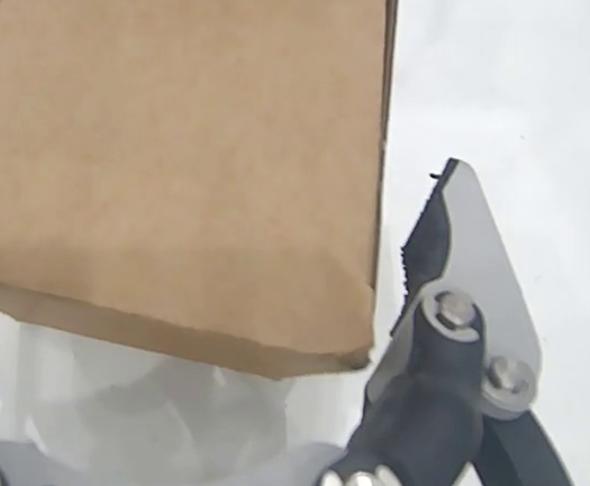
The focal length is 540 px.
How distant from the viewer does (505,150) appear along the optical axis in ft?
0.662

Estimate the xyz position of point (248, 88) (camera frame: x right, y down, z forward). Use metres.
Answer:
(-0.009, -0.030, 0.105)

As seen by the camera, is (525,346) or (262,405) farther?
(262,405)

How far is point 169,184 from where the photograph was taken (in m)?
0.096

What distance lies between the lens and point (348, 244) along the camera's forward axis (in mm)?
101

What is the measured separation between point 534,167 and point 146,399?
148 millimetres

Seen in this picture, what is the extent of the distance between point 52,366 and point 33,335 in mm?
11

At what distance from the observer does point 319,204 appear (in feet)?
0.335

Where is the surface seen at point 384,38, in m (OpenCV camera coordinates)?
(0.020, -0.043, 0.116)

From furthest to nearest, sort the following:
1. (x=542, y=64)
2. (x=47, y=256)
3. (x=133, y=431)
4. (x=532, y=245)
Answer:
(x=542, y=64) → (x=532, y=245) → (x=133, y=431) → (x=47, y=256)

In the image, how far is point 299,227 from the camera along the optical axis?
100mm

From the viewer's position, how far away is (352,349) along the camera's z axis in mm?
97

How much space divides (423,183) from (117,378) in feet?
0.381

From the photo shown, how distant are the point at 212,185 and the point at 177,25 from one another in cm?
3.7

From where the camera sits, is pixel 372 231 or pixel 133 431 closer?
pixel 372 231

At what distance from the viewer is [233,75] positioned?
0.105 meters

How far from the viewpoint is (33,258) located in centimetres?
8.6

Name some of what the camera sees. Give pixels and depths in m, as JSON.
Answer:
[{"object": "carton", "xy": [166, 166], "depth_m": 0.097}]
